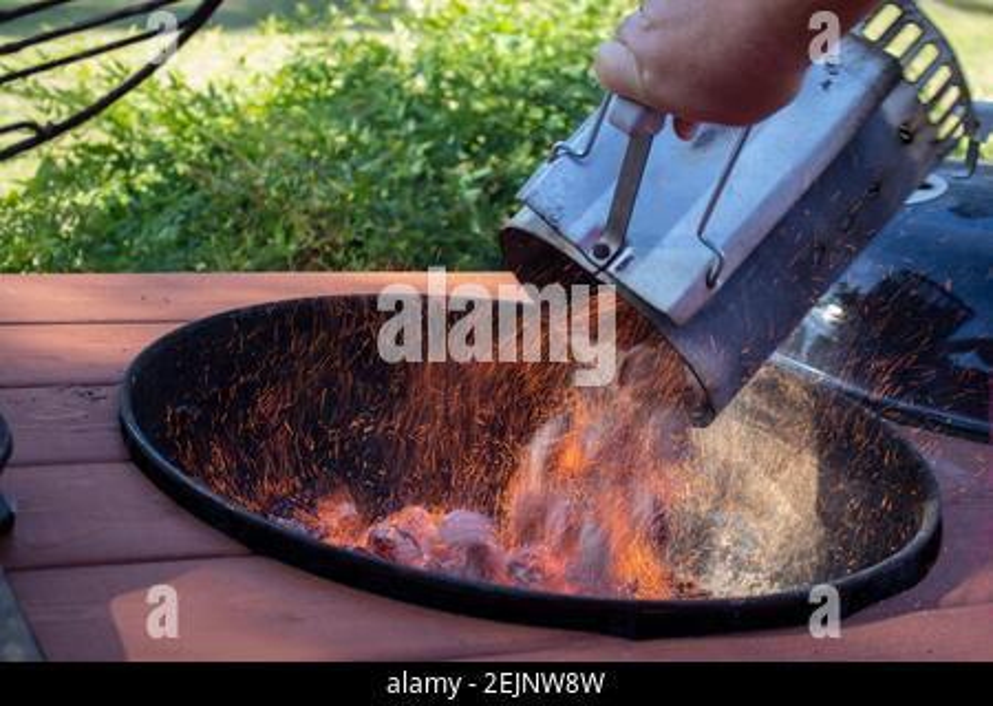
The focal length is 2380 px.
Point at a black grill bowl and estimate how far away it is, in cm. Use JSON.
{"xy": [367, 444], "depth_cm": 171.9}
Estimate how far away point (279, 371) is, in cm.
165.4
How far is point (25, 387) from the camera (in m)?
1.54
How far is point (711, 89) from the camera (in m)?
1.16
